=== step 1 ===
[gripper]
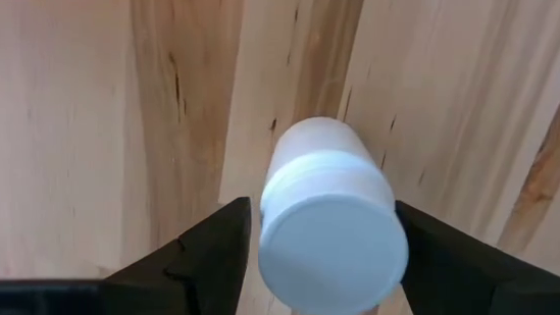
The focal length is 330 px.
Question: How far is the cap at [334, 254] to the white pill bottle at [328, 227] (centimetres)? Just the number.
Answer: 0.7

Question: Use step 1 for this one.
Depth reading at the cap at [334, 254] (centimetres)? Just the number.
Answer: 7.7

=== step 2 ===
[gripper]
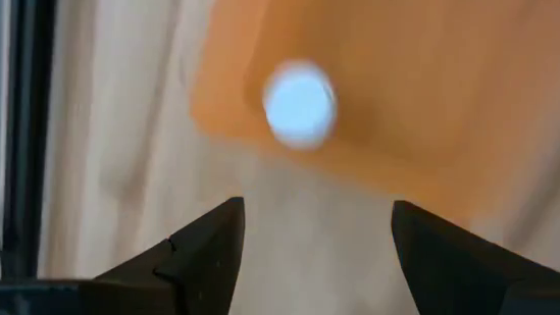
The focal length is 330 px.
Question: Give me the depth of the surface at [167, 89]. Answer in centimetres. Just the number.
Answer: 25.7

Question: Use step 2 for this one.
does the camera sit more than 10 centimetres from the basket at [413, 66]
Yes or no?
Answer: yes

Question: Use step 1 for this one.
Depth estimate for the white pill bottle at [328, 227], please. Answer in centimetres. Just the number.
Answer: 7.6

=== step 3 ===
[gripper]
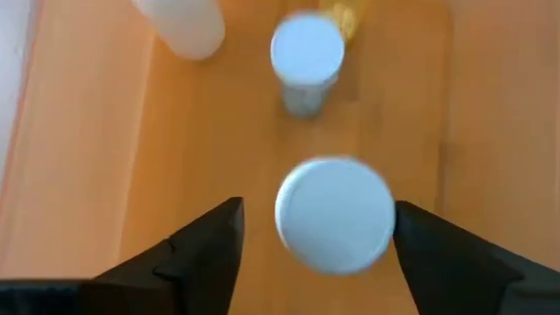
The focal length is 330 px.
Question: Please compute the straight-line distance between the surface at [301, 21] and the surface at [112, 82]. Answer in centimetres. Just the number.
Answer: 12.1

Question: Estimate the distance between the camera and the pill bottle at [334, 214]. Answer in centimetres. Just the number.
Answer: 10.1

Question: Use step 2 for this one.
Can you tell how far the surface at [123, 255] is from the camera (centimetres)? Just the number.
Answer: 30.5

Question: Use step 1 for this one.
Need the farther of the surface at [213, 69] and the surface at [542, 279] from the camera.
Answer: surface at [213, 69]

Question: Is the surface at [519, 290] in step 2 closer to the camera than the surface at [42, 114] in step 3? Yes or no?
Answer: yes

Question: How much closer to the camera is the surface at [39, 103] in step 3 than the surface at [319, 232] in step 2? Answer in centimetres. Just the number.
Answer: 7.7

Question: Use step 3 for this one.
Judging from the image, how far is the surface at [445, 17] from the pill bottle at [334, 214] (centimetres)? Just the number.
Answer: 14.9

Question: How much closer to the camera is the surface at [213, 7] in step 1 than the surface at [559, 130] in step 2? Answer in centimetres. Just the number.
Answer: 8.8

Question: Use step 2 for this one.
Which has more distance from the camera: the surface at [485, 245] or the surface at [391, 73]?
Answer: surface at [391, 73]

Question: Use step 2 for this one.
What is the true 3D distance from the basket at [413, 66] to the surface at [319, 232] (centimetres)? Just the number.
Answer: 14.3

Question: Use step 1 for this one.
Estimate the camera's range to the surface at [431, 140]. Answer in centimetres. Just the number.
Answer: 13.8

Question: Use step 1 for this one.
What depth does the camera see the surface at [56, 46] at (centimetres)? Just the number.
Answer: 13.6

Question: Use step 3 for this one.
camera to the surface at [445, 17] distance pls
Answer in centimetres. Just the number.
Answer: 18.3

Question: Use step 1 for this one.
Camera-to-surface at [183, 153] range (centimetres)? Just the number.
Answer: 14.7

